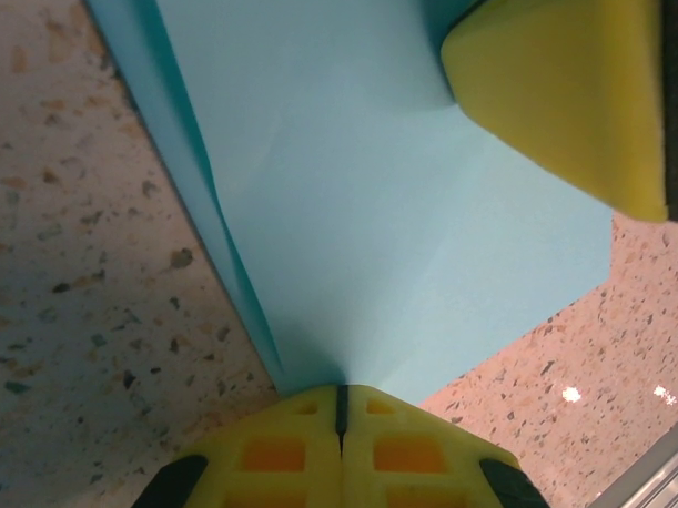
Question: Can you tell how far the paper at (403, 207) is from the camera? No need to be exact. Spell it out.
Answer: eighty-five millimetres

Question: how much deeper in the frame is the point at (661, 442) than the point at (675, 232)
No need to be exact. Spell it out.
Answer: fifty-nine millimetres

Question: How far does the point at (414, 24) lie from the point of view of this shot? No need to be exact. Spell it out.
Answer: seventy-two millimetres

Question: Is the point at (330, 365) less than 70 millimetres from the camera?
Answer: no

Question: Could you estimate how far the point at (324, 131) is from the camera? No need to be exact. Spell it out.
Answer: seventy-two millimetres

